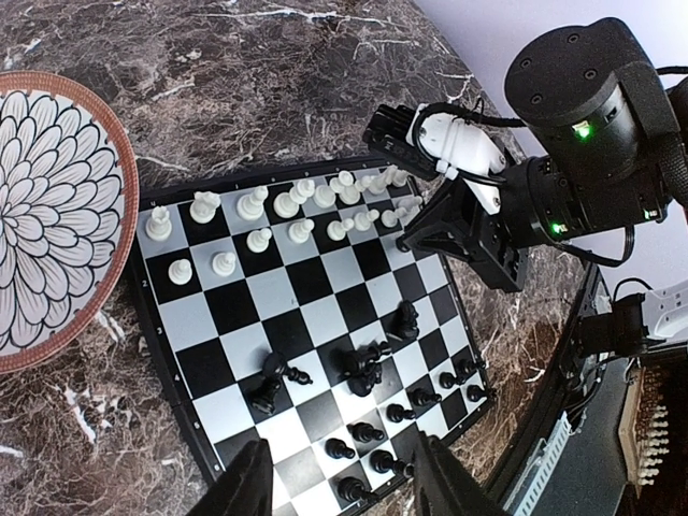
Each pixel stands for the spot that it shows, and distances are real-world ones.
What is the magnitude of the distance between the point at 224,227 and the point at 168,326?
79 mm

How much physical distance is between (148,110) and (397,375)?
0.985 ft

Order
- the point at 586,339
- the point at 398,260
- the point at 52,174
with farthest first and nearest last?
the point at 586,339, the point at 398,260, the point at 52,174

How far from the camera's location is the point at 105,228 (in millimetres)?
206

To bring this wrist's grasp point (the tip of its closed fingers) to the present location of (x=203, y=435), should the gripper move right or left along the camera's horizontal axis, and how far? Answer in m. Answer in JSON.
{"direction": "left", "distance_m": 0.086}

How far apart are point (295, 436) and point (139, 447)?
0.109 metres

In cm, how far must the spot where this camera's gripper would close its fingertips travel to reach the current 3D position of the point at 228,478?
3.5

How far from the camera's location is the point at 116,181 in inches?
8.29

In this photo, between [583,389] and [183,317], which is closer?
[183,317]

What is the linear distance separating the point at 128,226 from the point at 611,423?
2.654ft

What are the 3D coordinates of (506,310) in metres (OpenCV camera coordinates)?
(0.211, 0.062, 0.418)

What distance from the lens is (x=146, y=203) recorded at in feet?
0.752

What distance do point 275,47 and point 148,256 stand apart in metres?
0.259

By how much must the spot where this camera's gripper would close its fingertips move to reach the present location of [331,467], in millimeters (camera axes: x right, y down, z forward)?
(-5, 99, 151)

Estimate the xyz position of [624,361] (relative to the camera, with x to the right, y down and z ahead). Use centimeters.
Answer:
(62.8, 22.2, 61.0)

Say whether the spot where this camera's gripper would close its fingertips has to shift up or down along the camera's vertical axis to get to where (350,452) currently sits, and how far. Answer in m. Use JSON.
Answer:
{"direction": "down", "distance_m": 0.084}

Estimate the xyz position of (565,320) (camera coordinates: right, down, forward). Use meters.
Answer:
(0.363, 0.096, 0.497)

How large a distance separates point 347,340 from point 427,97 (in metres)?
0.346

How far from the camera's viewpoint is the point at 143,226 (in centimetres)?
22.4

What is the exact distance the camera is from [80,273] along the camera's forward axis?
19.6cm

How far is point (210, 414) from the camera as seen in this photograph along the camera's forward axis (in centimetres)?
21.5

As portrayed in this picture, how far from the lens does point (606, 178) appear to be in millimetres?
144

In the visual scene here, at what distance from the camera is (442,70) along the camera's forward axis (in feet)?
1.628

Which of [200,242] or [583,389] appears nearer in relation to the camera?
[200,242]

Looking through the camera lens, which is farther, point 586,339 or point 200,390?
point 586,339

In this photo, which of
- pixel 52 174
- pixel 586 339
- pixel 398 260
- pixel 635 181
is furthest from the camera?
pixel 586 339

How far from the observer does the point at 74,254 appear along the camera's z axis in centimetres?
20.0
